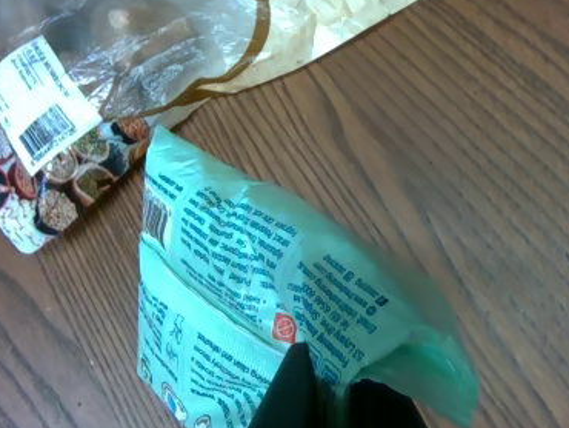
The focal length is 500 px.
> Give the 3D distance separating the white barcode label @ (45, 113) and the printed snack bag @ (140, 14). Round it. Don't use digits.
Six centimetres.
> Looking at the picture, what's the actual width of the white barcode label @ (45, 113)? Round it. Don't use digits.
Four centimetres.
> What's the distance to the white barcode label @ (45, 113) from the camera position? Round it. Don't use digits.
Twenty-one centimetres.
